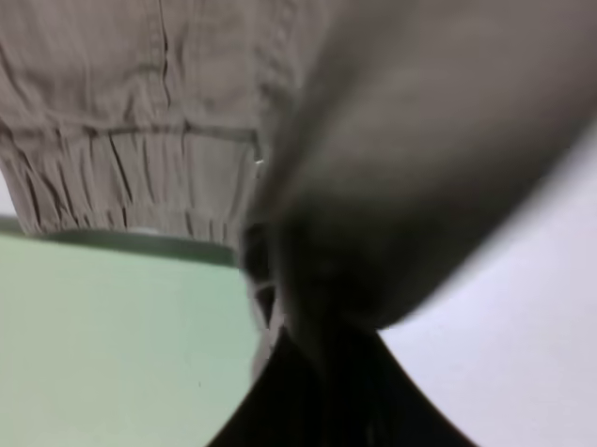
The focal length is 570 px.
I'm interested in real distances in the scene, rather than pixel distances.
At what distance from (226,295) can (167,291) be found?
0.125ft

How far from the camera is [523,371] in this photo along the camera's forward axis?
0.842 ft

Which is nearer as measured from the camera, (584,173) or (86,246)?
(584,173)

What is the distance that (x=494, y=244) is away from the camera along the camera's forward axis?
0.800ft

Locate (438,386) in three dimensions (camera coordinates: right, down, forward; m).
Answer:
(0.067, 0.078, 0.277)

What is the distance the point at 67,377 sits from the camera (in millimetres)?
384

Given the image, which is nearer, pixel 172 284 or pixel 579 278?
pixel 579 278

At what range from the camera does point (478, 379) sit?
26.7cm

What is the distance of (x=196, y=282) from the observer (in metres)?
0.31

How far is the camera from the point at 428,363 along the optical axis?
10.82 inches

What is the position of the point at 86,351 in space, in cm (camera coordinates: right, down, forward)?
(-13.5, 8.2, 36.7)

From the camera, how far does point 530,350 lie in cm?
25.2

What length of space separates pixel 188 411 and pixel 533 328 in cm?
20.5

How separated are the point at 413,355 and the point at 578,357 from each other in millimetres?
71

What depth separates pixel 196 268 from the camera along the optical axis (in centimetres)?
30.8

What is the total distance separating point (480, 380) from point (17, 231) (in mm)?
281

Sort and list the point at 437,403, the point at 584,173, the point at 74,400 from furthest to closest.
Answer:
the point at 74,400 → the point at 437,403 → the point at 584,173

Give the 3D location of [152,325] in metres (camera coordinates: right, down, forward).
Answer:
(-0.085, 0.060, 0.335)

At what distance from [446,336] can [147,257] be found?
166 mm

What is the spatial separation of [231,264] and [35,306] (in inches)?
6.27

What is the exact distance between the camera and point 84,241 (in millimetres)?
335

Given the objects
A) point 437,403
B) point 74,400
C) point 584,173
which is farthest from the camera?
point 74,400
